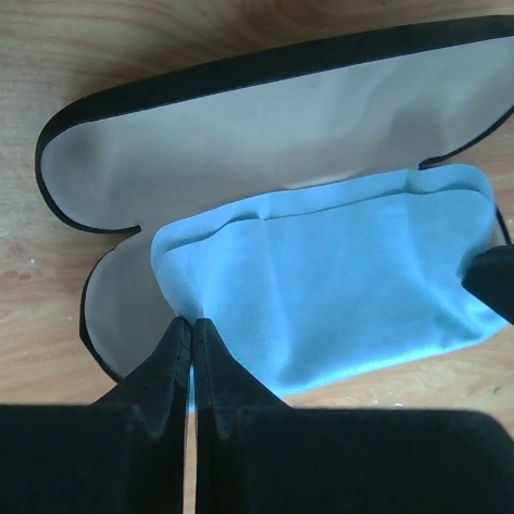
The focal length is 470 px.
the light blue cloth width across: 6.5 centimetres.
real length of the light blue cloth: 10.1 centimetres.
